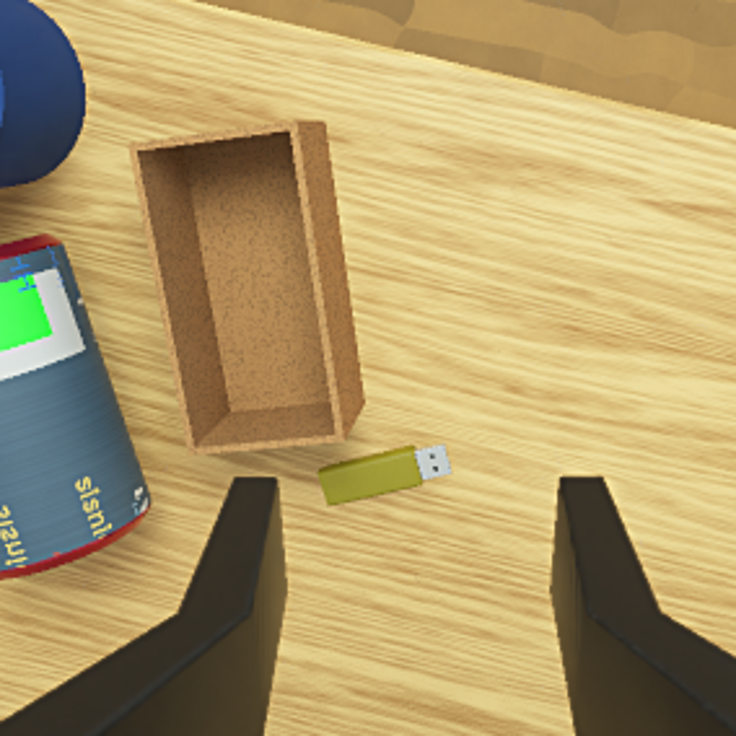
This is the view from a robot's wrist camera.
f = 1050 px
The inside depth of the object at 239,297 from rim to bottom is 4.8 centimeters.
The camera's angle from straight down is 15°.
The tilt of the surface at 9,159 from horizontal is 90°.
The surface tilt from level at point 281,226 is 0°.
